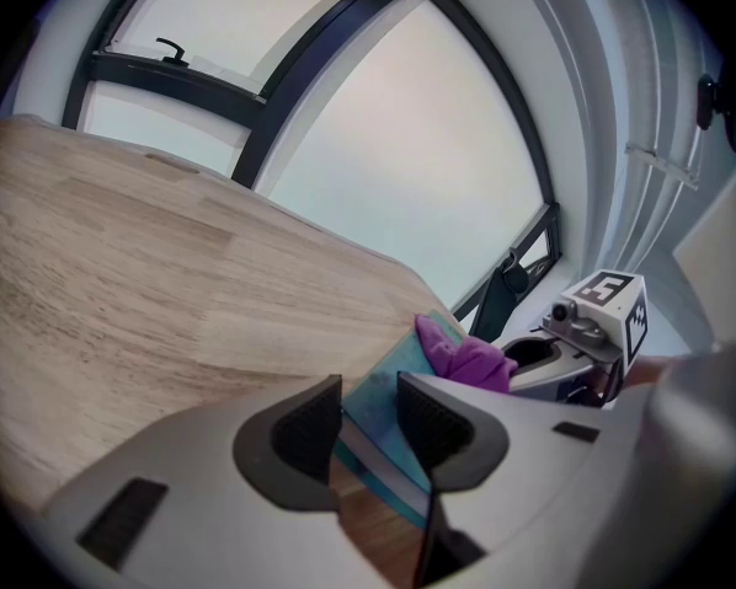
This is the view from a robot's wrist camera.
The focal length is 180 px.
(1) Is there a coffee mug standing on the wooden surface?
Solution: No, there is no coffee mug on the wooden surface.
(2) Give an estimate of the distance between the point at column 447, row 421 and the cloth at column 465, row 359. (Unit: centimetres) Roughly is fine.
Solution: The distance is about 8 cm.
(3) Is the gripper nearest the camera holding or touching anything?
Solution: Its jaws are open around part of a flat teal item, but it's not clear whether they are touching it.
(4) What's the depth to the point at column 259, row 305 (centimetres)? Roughly is fine.
Solution: It's 14 cm away.
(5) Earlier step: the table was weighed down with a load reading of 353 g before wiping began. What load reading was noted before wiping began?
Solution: The load reading noted before wiping began was 353 g.
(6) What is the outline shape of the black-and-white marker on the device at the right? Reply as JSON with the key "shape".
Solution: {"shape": "square"}
